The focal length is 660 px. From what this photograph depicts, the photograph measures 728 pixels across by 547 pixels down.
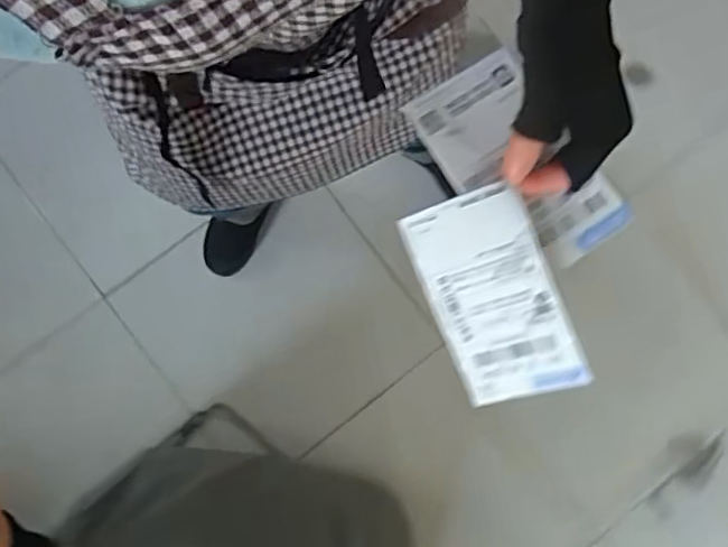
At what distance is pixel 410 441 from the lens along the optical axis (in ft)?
4.250

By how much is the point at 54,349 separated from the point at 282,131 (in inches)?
28.52

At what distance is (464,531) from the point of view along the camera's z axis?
1.293 meters

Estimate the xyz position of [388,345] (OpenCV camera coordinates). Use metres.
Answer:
(0.048, 0.145, 1.323)

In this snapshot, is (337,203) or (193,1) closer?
(193,1)

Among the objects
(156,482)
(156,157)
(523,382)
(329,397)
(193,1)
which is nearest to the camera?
(193,1)

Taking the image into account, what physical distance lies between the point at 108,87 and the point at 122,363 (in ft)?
2.540

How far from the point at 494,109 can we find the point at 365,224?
96.6 cm

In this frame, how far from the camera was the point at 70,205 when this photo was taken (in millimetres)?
1318

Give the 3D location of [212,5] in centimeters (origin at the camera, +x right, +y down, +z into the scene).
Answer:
(-6.2, -11.0, 27.1)

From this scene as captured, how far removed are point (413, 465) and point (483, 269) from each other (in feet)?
3.155

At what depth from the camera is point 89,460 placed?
1.158m

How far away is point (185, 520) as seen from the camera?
851 mm

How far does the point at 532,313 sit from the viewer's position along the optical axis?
0.398 meters

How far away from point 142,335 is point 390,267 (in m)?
0.516

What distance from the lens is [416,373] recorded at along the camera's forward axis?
1.329 metres

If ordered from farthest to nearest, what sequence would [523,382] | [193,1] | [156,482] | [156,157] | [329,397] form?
[329,397]
[156,482]
[156,157]
[523,382]
[193,1]

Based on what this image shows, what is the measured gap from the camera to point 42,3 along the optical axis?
9.44 inches

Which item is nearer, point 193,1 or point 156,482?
point 193,1

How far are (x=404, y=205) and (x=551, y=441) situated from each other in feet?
1.900

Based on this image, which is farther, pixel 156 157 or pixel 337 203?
pixel 337 203

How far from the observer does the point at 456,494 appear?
4.314 ft

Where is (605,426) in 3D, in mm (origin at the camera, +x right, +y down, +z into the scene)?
(502, 318, 1374)
